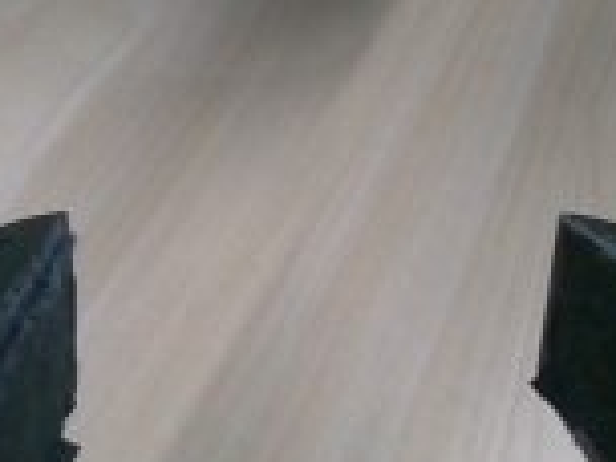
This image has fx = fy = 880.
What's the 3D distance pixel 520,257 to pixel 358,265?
0.048 metres.
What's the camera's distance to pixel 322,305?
0.230 metres.
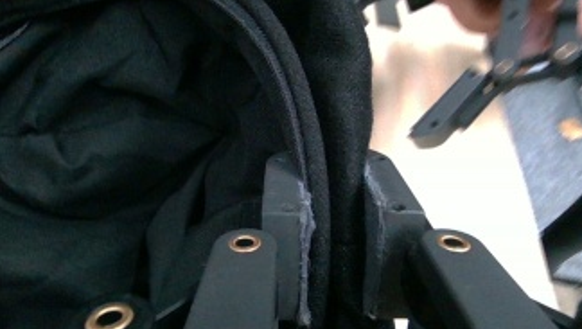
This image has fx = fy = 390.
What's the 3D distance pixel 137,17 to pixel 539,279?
0.245 metres.
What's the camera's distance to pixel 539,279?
0.222 metres.
